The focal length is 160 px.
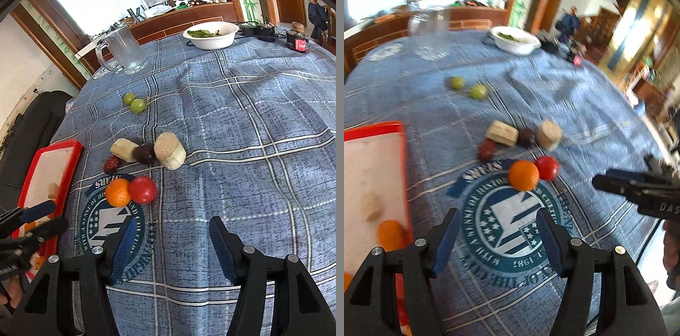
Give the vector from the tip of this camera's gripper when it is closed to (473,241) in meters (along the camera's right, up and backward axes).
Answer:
(-0.028, -0.040, -0.019)

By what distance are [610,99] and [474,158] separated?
0.468m

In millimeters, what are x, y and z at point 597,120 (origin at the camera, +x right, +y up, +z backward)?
(191, 106, -307)

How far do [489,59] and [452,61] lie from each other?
0.093 m

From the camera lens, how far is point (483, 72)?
273 millimetres

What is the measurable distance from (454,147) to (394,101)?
6.11 inches

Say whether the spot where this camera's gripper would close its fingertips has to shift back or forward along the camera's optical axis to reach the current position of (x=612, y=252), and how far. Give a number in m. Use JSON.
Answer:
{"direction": "back", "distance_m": 0.065}

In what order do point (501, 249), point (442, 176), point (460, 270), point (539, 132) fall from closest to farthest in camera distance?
point (460, 270) < point (501, 249) < point (442, 176) < point (539, 132)

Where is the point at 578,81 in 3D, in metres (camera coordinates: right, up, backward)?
(0.197, 0.248, -0.384)

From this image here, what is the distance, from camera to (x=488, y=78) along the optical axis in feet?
0.918

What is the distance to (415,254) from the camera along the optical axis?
58mm

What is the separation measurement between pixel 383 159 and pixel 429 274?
172mm

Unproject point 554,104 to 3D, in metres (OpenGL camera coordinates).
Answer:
(0.083, 0.120, -0.282)

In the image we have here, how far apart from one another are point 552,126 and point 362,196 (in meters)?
0.269

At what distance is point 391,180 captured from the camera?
14.8 cm

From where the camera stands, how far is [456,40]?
373 millimetres

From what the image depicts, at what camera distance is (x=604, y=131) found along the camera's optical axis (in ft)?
0.968

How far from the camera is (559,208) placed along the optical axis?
0.192 meters

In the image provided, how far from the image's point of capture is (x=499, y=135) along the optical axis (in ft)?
0.627

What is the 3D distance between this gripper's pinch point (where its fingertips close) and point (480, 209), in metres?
0.045

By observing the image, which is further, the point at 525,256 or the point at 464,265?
the point at 525,256

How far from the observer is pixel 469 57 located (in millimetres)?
322

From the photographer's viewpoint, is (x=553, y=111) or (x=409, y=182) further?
(x=553, y=111)

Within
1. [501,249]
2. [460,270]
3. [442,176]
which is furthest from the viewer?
[442,176]

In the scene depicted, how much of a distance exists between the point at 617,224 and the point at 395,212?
0.300 meters

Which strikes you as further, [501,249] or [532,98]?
[532,98]

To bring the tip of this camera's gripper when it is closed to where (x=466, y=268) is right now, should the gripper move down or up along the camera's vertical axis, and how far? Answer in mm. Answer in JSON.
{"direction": "down", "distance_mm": 66}
